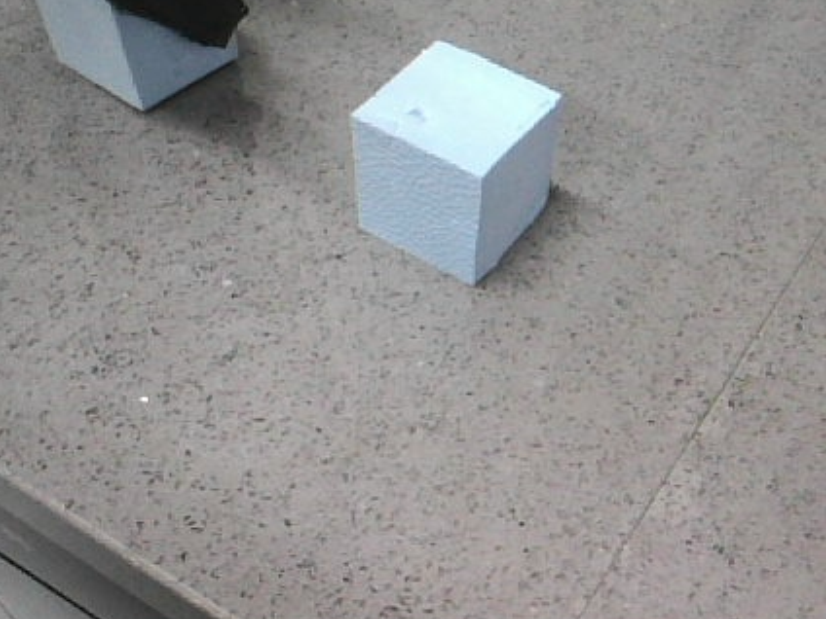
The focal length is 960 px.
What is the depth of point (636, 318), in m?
0.401
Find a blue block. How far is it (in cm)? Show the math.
Position in the image: (454, 141)
Edge pixels: (403, 248), (495, 65)
Apparent span = sqrt((495 - 403)**2 + (248 - 65)**2) = 205 px
Actual span ~ 8.2 cm
Distance = focal length * actual span / apparent span = 960 * 8.2 / 205 = 38.4 cm
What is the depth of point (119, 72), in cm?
43.0
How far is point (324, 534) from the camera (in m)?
0.331
